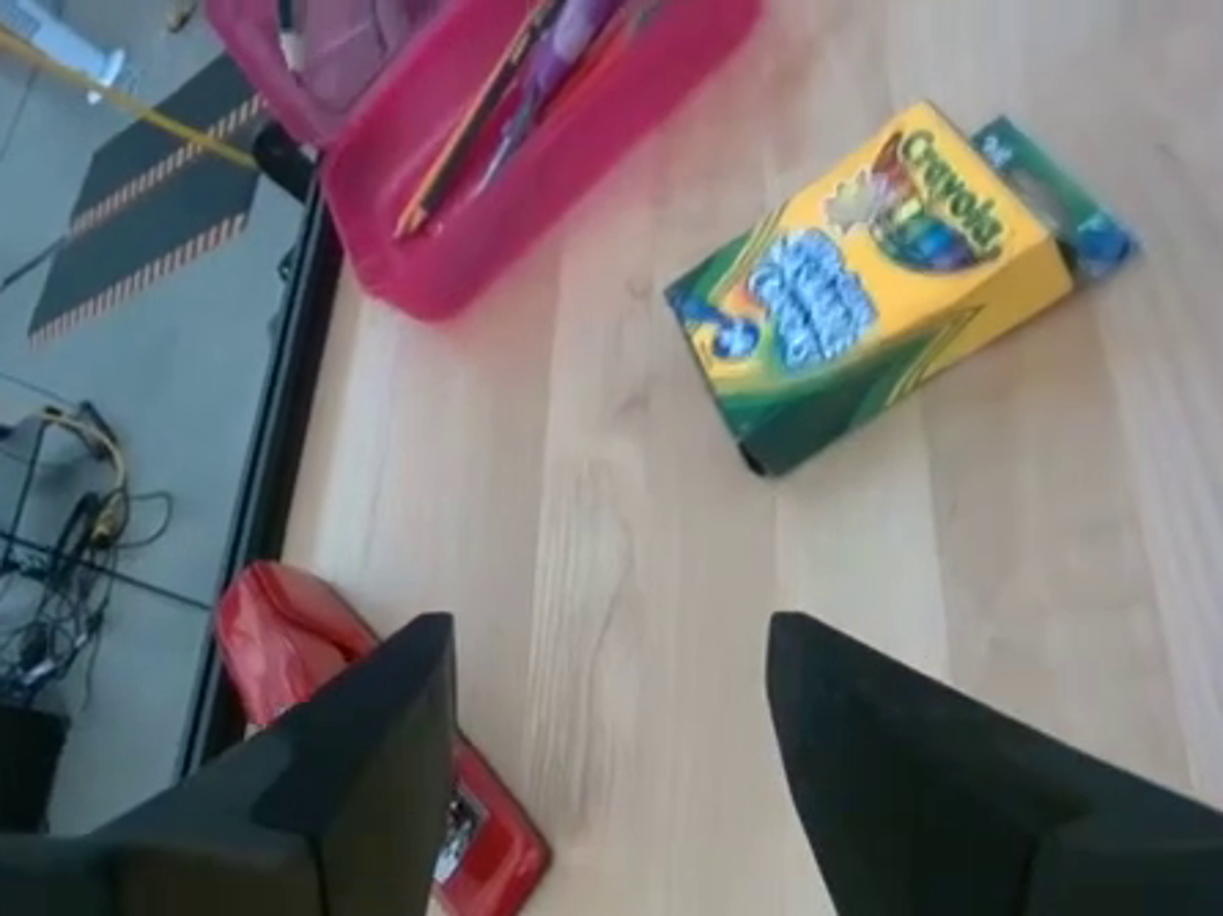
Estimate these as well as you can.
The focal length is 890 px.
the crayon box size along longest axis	114 millimetres.
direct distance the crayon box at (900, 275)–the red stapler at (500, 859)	207 millimetres.
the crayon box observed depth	243 millimetres.
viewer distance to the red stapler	273 millimetres.
